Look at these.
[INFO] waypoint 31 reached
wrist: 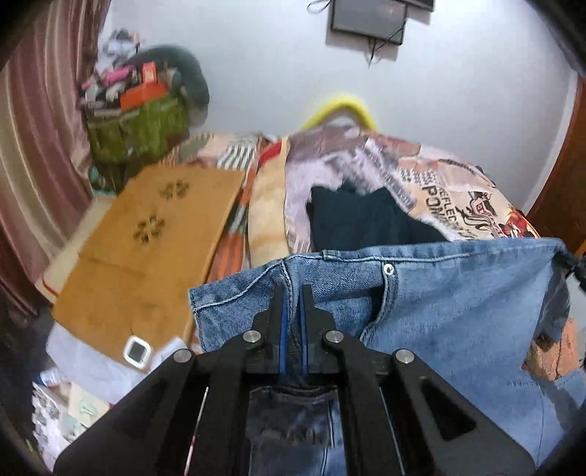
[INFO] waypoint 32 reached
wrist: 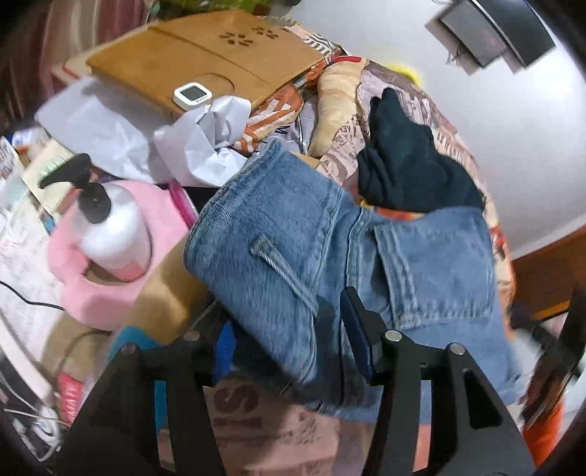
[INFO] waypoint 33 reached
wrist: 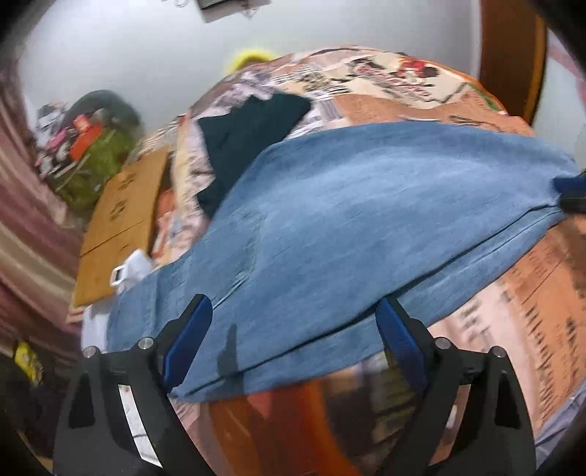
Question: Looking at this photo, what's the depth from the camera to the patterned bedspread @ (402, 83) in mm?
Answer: From the viewpoint of this photo, the patterned bedspread @ (402, 83) is 439 mm away.

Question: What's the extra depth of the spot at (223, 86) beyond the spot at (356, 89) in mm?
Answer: Taking the spot at (356, 89) as the reference, the spot at (223, 86) is farther away by 250 mm.

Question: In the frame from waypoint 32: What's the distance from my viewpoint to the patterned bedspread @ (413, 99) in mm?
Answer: The camera sees the patterned bedspread @ (413, 99) at a depth of 517 mm.

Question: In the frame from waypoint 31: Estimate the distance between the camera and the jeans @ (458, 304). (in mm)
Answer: Measured from the camera, the jeans @ (458, 304) are 163 mm away.

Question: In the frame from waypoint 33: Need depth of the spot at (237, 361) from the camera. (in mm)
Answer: The spot at (237, 361) lies at roughly 125 mm from the camera.

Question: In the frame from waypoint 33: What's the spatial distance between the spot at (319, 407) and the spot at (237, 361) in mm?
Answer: A string stretched from the spot at (319, 407) to the spot at (237, 361) would measure 60 mm.

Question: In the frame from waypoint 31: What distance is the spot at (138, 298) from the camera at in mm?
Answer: The estimated depth of the spot at (138, 298) from the camera is 298 mm.

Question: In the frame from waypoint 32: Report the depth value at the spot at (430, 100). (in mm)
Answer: From where the picture was taken, the spot at (430, 100) is about 567 mm away.

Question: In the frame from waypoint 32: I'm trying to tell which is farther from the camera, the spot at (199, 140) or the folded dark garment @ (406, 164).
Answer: Of the pair the spot at (199, 140) and the folded dark garment @ (406, 164), the one farther out is the folded dark garment @ (406, 164).

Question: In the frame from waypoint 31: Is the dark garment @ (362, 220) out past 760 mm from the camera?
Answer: No.

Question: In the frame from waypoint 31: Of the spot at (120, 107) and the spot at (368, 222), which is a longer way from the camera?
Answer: Comparing how far the spot at (120, 107) and the spot at (368, 222) are from the camera, the farther is the spot at (120, 107).

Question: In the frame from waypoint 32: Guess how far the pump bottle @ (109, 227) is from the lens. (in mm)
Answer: From the lens, the pump bottle @ (109, 227) is about 130 mm away.

